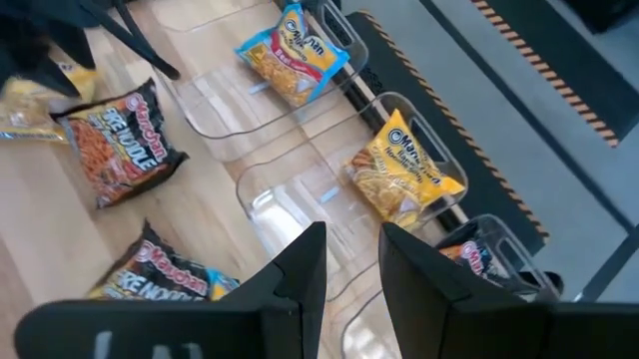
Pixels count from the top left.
[request] whats the distance to the yellow-orange packet at x=404, y=174 from the gripper fingers
A rough figure will do.
[reply] 0.34 m
[request] What's the approach-axis offset to the blue-pink packet at x=295, y=54 from the fingertips? A rough figure will do.
[reply] 0.41 m
[request] How do I reposition the tool tip sideways and up or down so it's aimed at the blue-pink packet at x=295, y=54? A rough figure will do.
[reply] left by 0.06 m, up by 0.07 m
